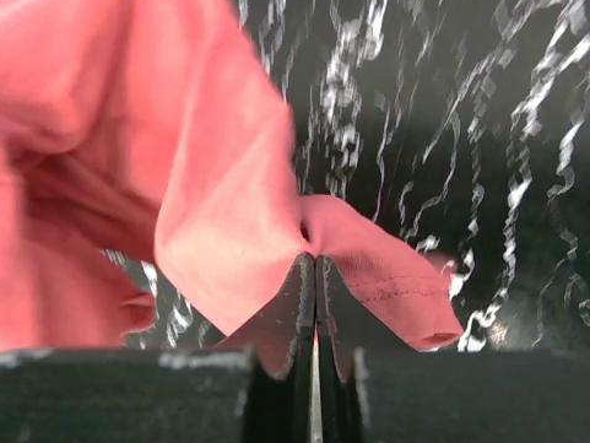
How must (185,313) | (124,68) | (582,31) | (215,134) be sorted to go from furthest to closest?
(185,313), (582,31), (124,68), (215,134)

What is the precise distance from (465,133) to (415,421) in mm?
505

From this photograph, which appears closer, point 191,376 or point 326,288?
point 191,376

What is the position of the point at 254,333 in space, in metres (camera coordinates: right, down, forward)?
(-0.007, 0.020, 0.089)

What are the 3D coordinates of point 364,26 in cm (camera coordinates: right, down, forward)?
(8.3, -23.0, 55.5)

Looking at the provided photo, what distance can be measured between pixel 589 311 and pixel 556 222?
0.283 ft

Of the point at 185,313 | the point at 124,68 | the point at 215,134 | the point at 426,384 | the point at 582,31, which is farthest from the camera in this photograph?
the point at 185,313

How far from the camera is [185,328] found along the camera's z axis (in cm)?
58.0

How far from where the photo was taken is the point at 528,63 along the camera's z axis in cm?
48.1

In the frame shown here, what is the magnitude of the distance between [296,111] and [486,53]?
0.728ft

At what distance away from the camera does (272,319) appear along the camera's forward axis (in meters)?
0.096

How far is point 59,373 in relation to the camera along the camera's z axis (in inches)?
1.37

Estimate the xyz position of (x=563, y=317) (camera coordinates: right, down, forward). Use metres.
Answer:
(0.251, 0.090, 0.436)

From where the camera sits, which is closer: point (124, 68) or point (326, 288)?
point (326, 288)

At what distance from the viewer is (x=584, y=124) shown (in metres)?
0.453

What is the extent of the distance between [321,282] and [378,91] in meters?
0.455

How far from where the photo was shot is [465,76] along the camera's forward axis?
50.3 centimetres

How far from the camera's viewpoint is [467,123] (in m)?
0.495

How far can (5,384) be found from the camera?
0.034 m

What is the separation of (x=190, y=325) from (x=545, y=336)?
383 mm

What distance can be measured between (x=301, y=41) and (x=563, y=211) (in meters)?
0.356

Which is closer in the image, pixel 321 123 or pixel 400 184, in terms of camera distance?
pixel 400 184

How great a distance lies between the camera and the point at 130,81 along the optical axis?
0.206 metres
